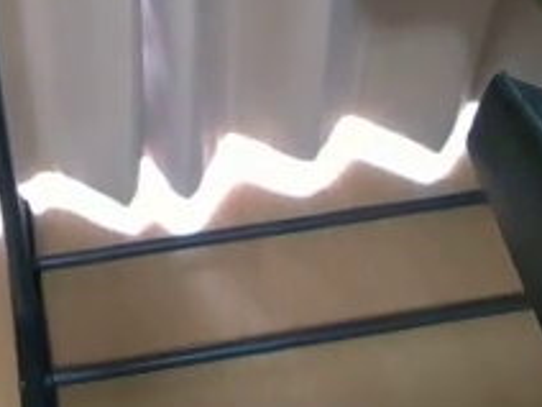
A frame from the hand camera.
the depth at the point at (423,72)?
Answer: Somewhere near 107.5 centimeters.
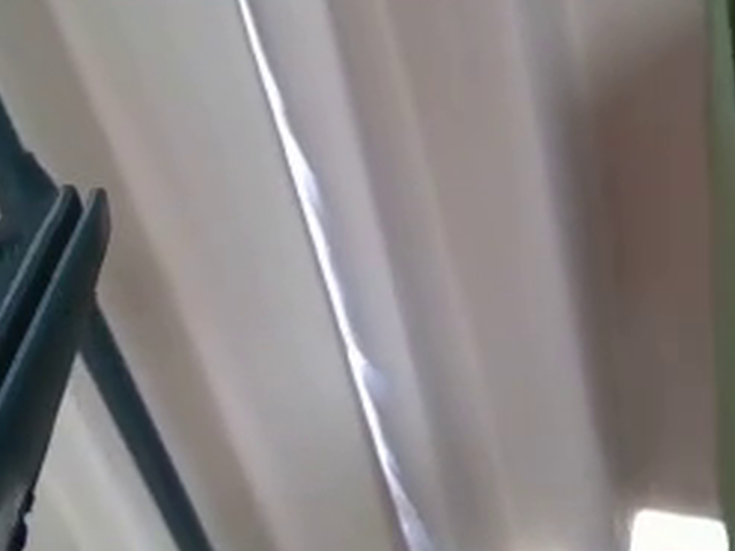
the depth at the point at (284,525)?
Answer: Somewhere near 100.4 centimeters.
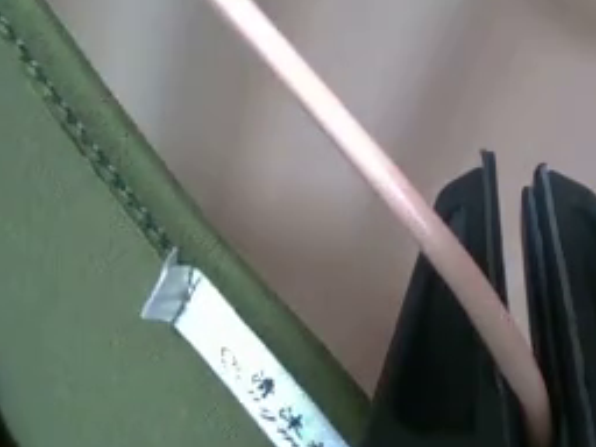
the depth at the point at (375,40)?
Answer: Somewhere near 56.2 centimeters.
